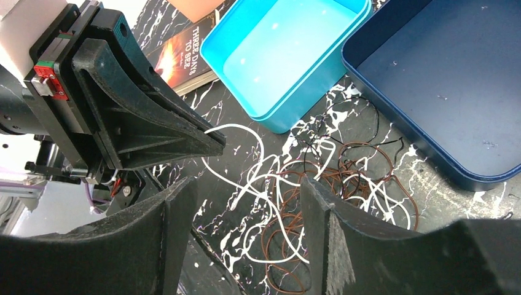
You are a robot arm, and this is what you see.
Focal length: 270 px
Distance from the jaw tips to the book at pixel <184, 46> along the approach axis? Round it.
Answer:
40 cm.
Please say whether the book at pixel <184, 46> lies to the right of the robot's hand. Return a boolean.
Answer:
False
